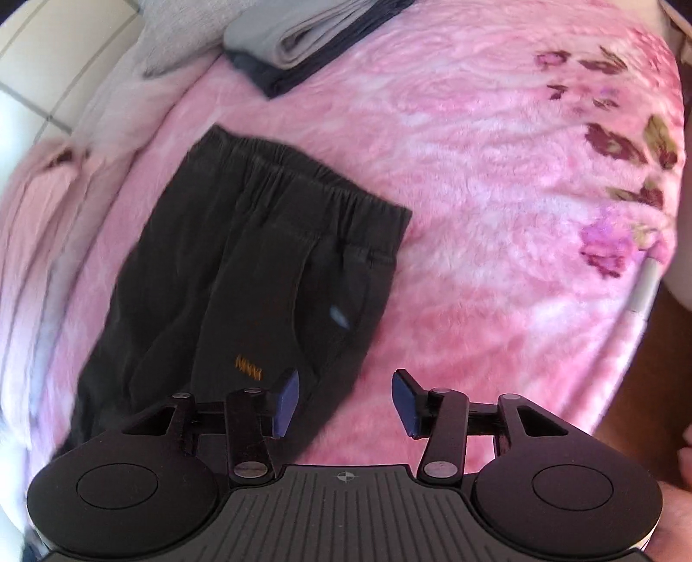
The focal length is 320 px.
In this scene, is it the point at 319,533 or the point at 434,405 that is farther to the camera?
the point at 434,405

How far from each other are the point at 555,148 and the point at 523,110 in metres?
0.057

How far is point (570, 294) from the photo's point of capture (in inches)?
7.42

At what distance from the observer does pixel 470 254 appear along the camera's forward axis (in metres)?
0.228

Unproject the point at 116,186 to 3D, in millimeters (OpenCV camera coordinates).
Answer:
(-465, -222, 488)

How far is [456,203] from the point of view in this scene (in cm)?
24.4

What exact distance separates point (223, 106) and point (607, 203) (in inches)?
21.39

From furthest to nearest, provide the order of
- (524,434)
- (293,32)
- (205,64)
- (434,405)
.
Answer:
1. (205,64)
2. (293,32)
3. (434,405)
4. (524,434)

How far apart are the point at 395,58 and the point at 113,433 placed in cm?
45.1

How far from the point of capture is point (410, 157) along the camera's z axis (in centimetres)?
27.4

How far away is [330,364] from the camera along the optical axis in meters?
0.227

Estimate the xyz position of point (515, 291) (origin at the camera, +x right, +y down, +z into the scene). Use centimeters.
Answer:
(11.8, -0.4, 20.7)

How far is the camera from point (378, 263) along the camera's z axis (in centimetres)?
23.5

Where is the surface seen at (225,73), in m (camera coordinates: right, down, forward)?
(-0.239, -0.435, 0.475)

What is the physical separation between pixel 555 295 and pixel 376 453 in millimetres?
170

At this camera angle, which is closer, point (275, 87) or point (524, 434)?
point (524, 434)

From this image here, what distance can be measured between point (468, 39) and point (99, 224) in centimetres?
73.4

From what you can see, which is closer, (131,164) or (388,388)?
(388,388)

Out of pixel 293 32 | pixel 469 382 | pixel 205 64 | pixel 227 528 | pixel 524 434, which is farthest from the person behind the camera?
pixel 205 64

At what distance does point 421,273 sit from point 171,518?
0.226 meters

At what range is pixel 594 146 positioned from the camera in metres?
0.200

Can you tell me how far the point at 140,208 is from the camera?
17.76 inches

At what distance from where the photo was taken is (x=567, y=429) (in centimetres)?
6.4
